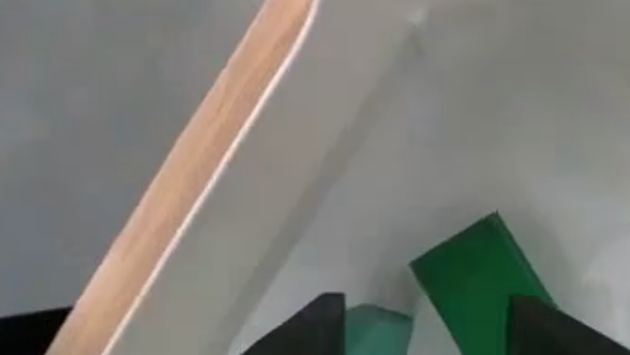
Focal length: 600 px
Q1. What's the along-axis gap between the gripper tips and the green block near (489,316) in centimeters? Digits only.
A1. 2.5

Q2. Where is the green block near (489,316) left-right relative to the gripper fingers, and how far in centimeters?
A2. right: 1.5

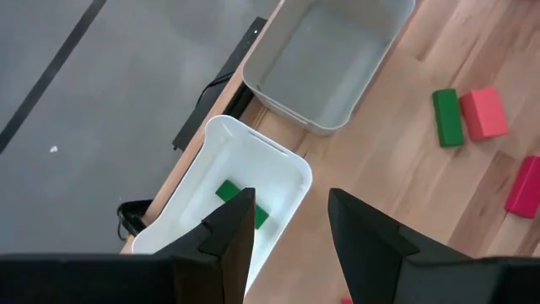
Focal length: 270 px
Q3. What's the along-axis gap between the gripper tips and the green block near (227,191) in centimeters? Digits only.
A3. 23.1

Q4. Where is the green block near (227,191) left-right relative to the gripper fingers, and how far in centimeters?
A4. left: 7.1

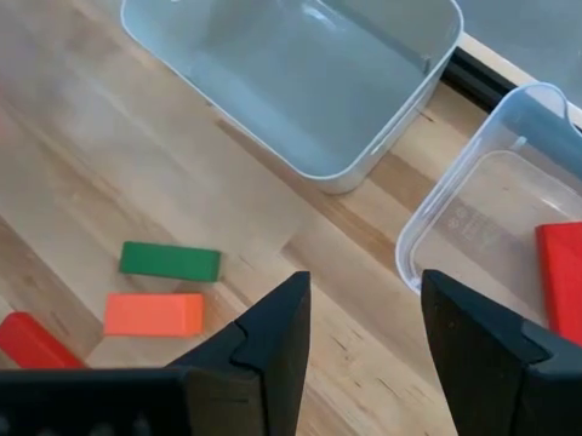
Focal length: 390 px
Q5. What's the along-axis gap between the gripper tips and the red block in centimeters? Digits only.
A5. 12.9

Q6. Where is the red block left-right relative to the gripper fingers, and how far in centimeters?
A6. right: 14.8

